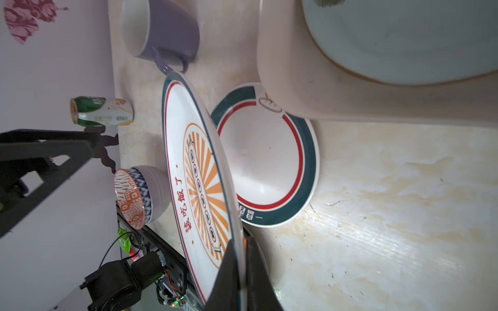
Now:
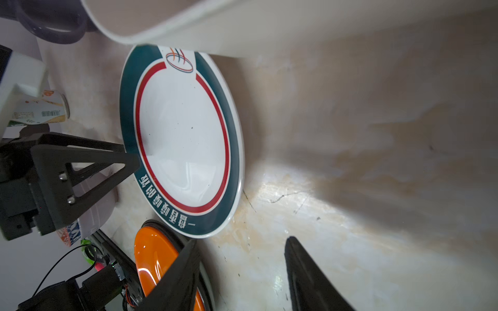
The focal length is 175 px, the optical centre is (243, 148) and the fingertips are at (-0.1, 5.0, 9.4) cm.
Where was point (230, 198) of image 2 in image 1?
[300, 200]
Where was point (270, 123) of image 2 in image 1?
[334, 153]
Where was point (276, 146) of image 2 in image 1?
[338, 167]
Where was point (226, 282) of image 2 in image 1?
[277, 266]
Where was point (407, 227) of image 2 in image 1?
[426, 225]
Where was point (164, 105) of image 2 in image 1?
[247, 129]
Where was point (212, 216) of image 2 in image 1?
[279, 212]
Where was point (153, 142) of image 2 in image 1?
[230, 153]
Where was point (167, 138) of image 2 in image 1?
[244, 152]
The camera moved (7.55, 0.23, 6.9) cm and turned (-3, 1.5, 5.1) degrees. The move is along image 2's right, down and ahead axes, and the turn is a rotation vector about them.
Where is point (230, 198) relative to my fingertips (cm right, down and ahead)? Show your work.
Same point in image 1: (300, 200)
Lens distortion: small
Without the rotation = (300, 200) rotated by (3, -1.5, -5.1) degrees = (298, 185)
Shift in x = 298 - 230 = 68 px
Pixels from centre = 298 - 243 = 55 px
Depth = (focal length * move right - pixels from centre * move ahead) / shift = (175 * 7.55 - 55 * 6.9) / 68 = (1321.25 - 379.5) / 68 = 941.75 / 68 = 13.8 cm
Right of the camera ~ -1.0 cm
Down from the camera ~ 3.7 cm
From the fingertips = (right, down, depth) - fingertips = (-1.0, 3.7, 13.8) - (-0.1, 5.0, 9.4) = (-0.9, -1.3, 4.4) cm
Between the fingers? no
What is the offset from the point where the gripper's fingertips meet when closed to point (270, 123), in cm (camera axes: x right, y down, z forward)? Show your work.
Same point in image 1: (334, 153)
Lens distortion: small
Without the rotation = (334, 153) rotated by (3, -1.5, -5.1) degrees = (328, 136)
Shift in x = 328 - 270 = 58 px
Pixels from centre = 328 - 243 = 85 px
Depth = (focal length * move right - pixels from centre * move ahead) / shift = (175 * 7.55 - 85 * 6.9) / 58 = (1321.25 - 586.5) / 58 = 734.75 / 58 = 12.7 cm
Right of the camera = (x - centre x) * depth / focal length = (270 - 243) * 12.7 / 175 = 2.0 cm
Down from the camera = (y - centre y) * depth / focal length = (123 - 148) * 12.7 / 175 = -1.8 cm
From the fingertips = (right, down, depth) - fingertips = (2.0, -1.8, 12.7) - (-0.1, 5.0, 9.4) = (2.1, -6.8, 3.3) cm
Between the fingers? no
